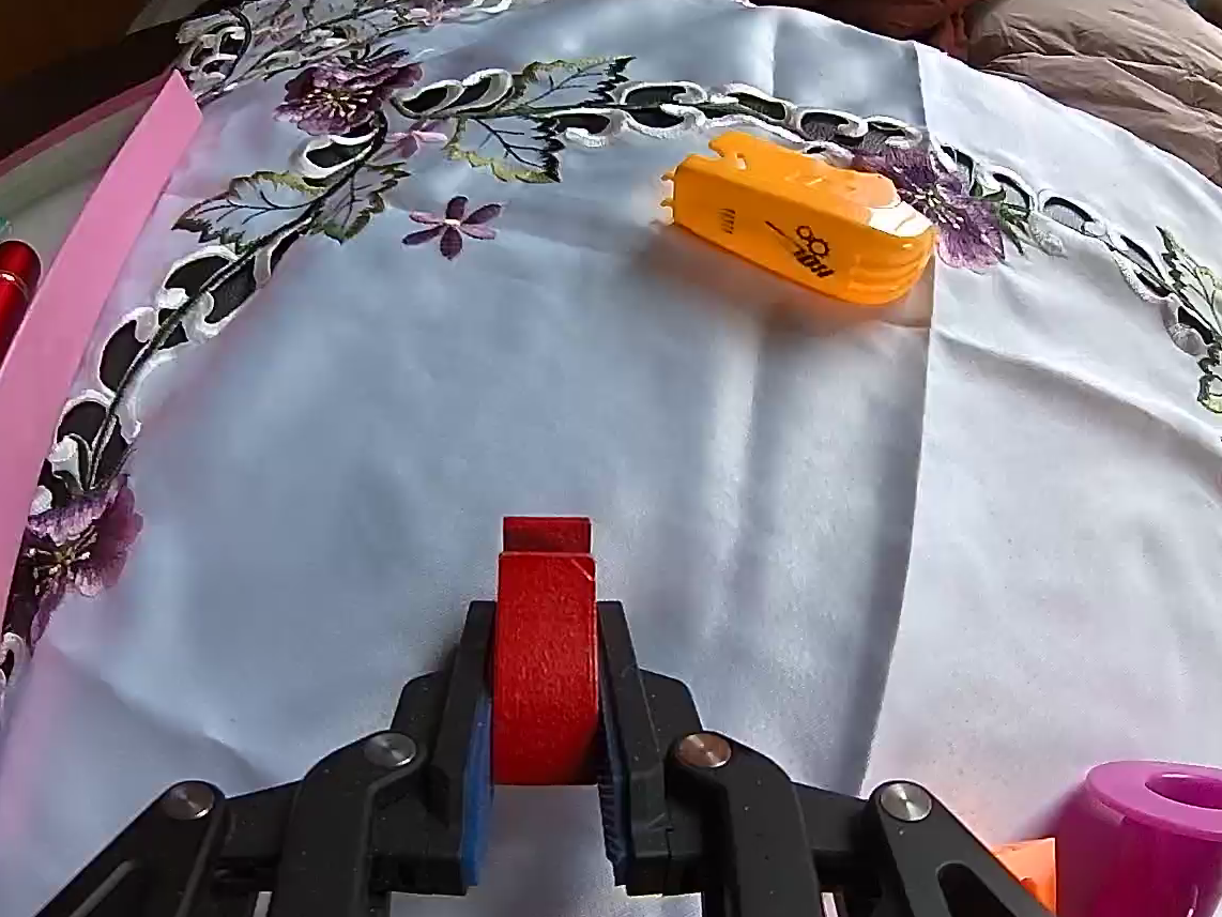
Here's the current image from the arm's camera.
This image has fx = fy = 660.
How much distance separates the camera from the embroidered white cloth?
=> About 14.1 cm.
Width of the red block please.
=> It measures about 1.6 cm.
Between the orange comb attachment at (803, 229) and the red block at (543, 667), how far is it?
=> I get 12.2 cm.
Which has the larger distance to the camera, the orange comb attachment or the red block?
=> It would be the orange comb attachment.
